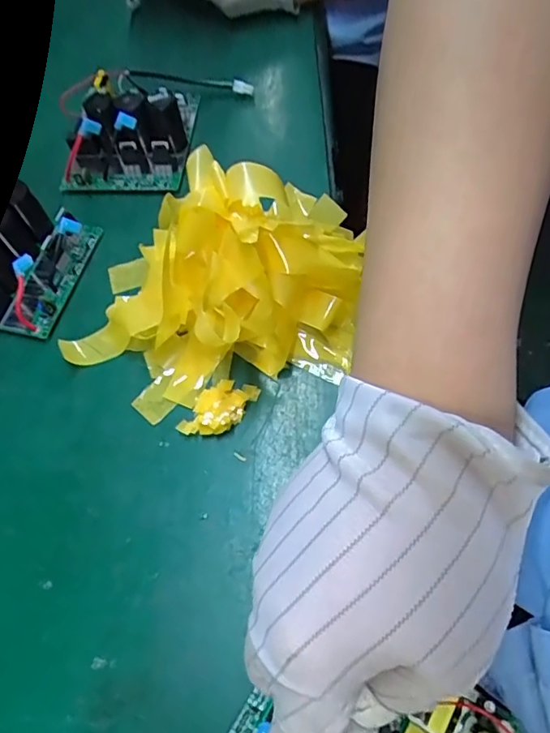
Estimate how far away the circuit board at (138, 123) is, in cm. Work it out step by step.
Edge pixels: (60, 104), (199, 104)
Physical size ≈ 13.6 cm
Apparent size = 199 − 60 = 139 px
Focal length ≈ 530 px
Depth = focal length × physical size / apparent size = 530 × 13.6 / 139 = 51.9 cm
